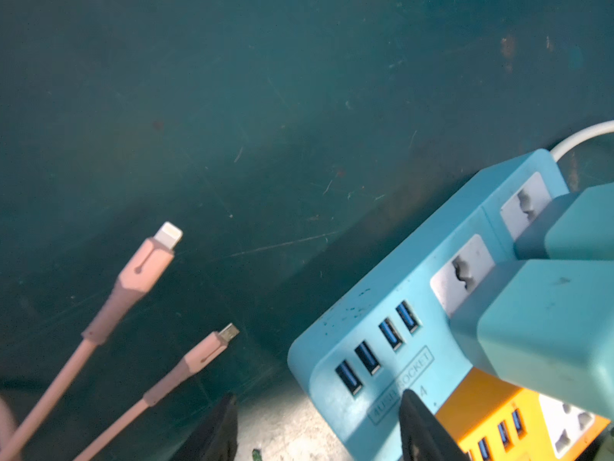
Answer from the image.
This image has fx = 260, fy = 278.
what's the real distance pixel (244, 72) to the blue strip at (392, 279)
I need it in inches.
4.1 inches.
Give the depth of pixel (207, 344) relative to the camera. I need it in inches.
3.9 inches.
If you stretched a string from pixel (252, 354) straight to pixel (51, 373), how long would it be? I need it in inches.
2.6 inches.
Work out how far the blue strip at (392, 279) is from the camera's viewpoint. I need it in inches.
4.0 inches.
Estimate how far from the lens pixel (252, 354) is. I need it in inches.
4.2 inches.
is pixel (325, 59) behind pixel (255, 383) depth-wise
Yes.
